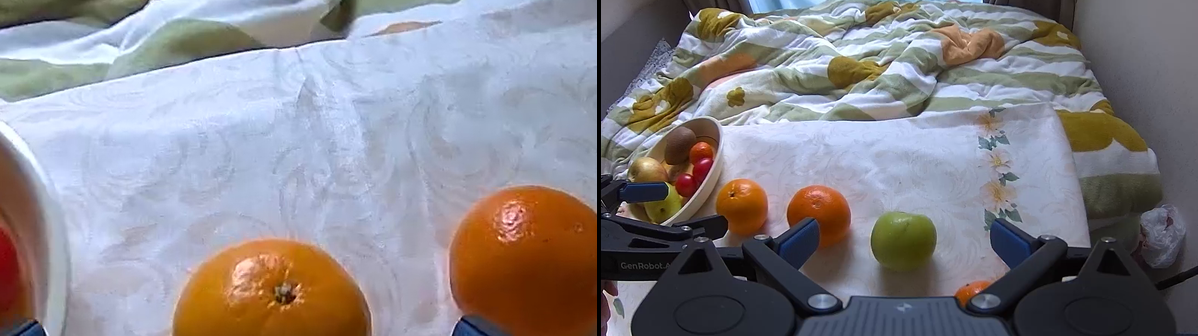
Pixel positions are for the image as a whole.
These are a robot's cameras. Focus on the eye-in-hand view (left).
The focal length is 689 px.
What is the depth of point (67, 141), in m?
0.280
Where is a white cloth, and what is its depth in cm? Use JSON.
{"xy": [341, 134], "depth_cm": 27.5}
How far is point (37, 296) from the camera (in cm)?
21.8
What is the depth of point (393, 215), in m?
0.249
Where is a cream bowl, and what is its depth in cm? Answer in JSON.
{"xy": [52, 226], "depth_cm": 21.2}
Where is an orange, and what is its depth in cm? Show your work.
Pixel: (272, 332)
Opposite edges: (171, 335), (371, 335)
Apparent size = 371 - 171 = 200 px
Physical size ≈ 5.7 cm
Depth = focal length · physical size / apparent size = 689 · 5.7 / 200 = 19.6 cm
